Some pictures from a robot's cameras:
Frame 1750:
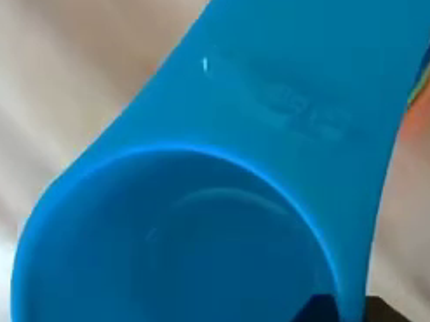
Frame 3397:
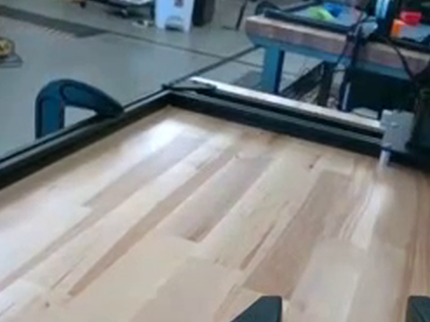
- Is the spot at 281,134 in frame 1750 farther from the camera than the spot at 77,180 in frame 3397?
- no
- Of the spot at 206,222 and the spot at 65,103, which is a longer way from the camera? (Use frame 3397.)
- the spot at 65,103
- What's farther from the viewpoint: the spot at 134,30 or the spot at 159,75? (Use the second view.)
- the spot at 134,30
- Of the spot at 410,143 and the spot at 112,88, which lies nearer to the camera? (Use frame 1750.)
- the spot at 410,143
